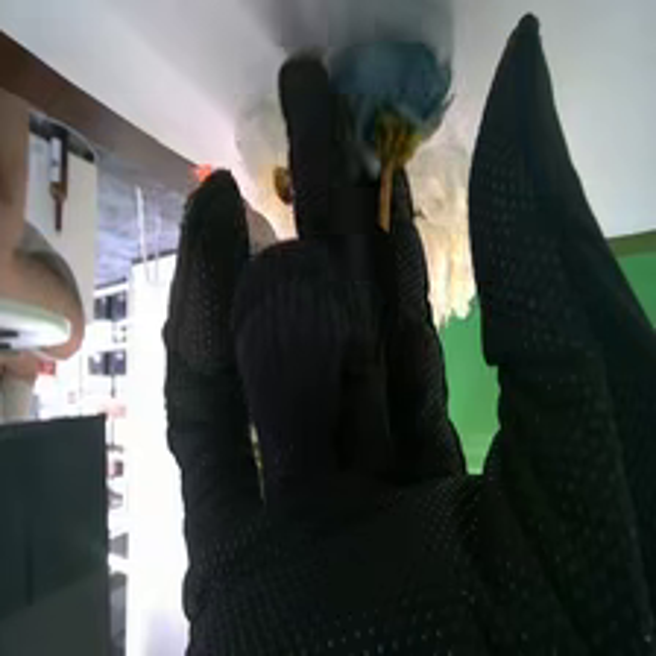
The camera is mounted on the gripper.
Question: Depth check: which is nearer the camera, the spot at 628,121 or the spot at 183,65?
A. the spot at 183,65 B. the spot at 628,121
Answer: A.

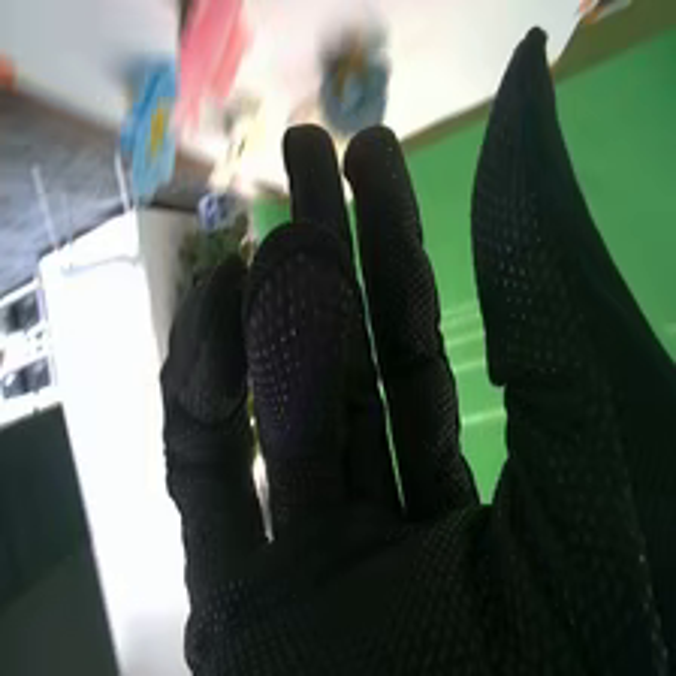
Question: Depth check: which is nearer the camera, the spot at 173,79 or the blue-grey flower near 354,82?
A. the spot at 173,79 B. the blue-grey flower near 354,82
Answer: A.

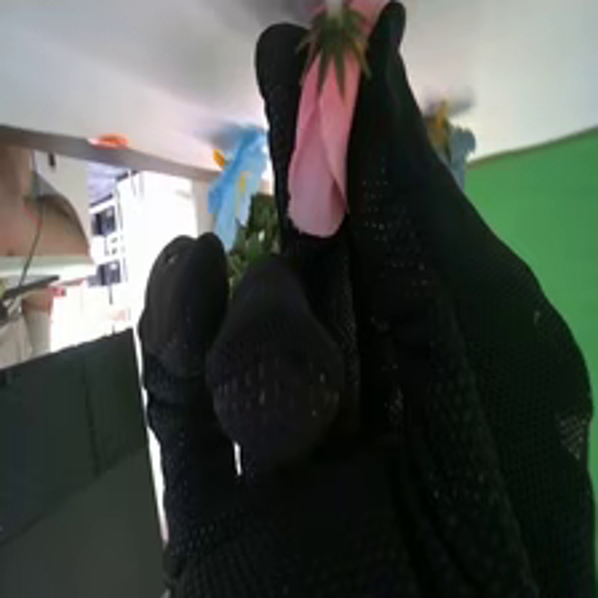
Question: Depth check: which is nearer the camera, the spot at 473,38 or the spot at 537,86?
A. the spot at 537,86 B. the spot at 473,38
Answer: B.

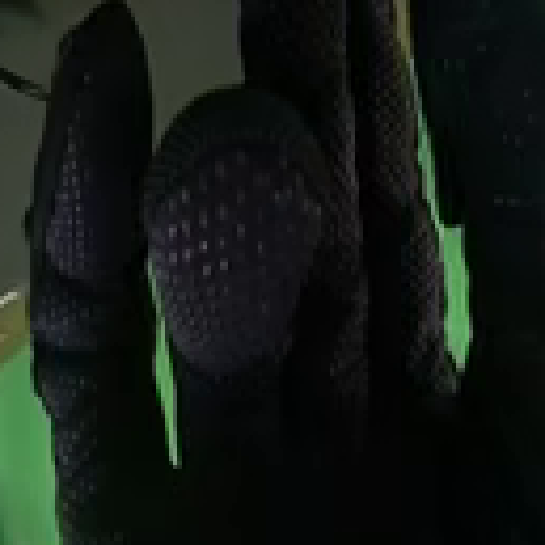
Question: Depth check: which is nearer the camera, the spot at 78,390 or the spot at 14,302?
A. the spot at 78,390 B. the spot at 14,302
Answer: A.

